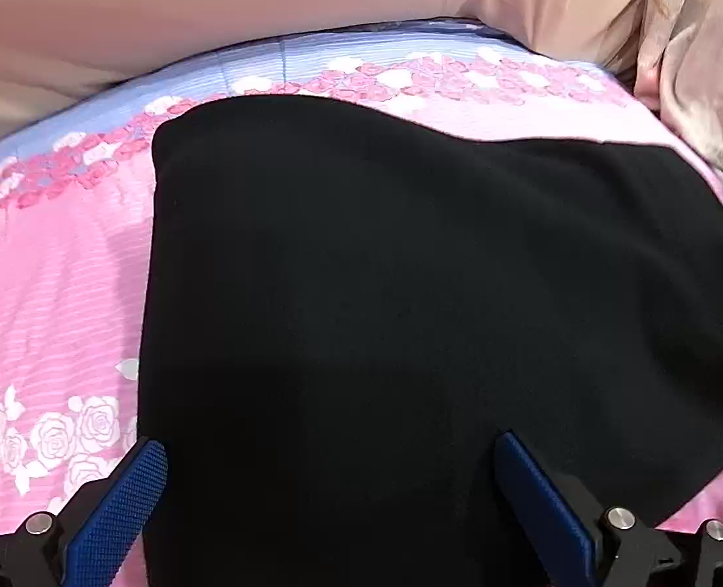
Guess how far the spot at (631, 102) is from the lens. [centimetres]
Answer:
about 40.8 centimetres
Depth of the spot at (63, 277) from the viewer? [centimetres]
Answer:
about 19.1 centimetres
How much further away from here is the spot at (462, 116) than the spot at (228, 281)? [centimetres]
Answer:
about 19.7 centimetres
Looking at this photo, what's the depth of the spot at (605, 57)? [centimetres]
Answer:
about 44.3 centimetres
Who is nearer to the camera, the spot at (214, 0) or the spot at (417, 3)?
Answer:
the spot at (214, 0)
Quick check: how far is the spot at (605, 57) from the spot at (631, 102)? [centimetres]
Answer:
about 10.1 centimetres
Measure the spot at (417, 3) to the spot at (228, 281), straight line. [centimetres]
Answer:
about 45.2 centimetres
